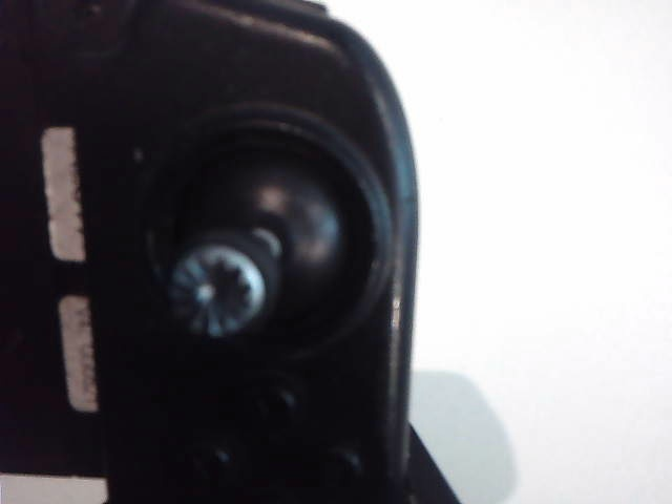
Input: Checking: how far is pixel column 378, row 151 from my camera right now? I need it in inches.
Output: about 2.4 in
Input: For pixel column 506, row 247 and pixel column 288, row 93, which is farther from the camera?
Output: pixel column 506, row 247
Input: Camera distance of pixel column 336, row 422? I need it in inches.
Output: about 2.6 in
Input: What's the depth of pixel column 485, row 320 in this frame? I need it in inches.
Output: about 4.2 in
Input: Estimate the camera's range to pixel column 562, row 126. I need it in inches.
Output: about 3.7 in
